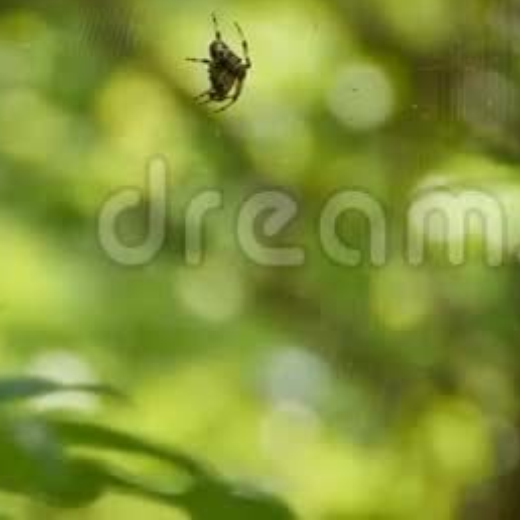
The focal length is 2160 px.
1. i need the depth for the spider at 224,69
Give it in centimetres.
It's roughly 60 cm from the lens.
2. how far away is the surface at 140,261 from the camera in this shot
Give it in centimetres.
I'd estimate 59 cm.
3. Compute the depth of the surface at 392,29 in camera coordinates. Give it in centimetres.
Depth: 61 cm.
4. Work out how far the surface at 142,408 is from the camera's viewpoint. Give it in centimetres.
58 cm, roughly.
